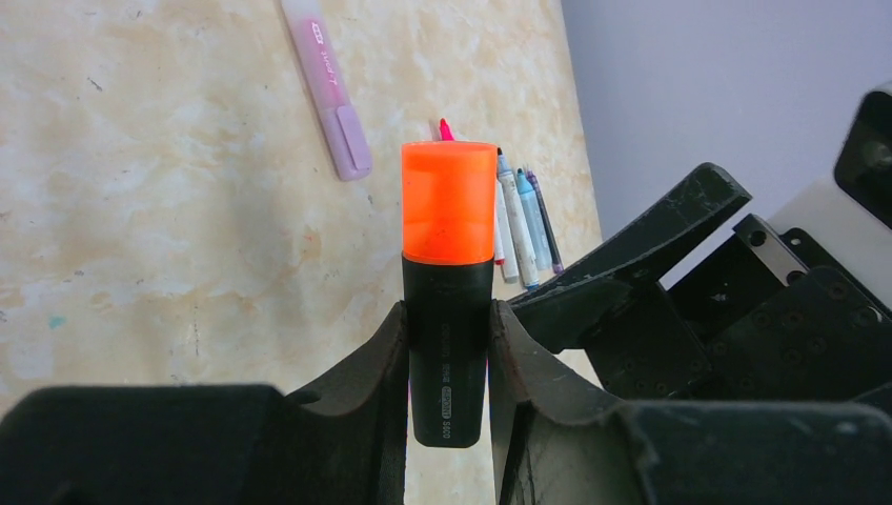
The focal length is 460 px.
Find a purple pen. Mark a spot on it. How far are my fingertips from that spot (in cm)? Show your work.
Where the fingertips would meet: at (453, 311), depth ≈ 14.9 cm
Purple pen: at (348, 146), depth ≈ 28.5 cm
Forward = object depth - fingertip depth = 28.5 - 14.9 = 13.6 cm
Right of the fingertips ≈ -6.6 cm
Down from the fingertips ≈ -8.6 cm
Total distance = sqrt(forward^2 + right^2 + down^2) = sqrt(13.6^2 + (-6.6)^2 + (-8.6)^2) = 17.4 cm
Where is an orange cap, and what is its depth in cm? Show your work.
Pixel: (447, 167)
Opposite edges: (403, 203), (493, 203)
Apparent size = 493 - 403 = 90 px
True size ≈ 2.5 cm
Depth = focal length * true size / apparent size = 460 * 2.5 / 90 = 12.8 cm
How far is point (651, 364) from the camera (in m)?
0.185
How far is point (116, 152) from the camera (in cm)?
20.5
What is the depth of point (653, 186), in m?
0.614
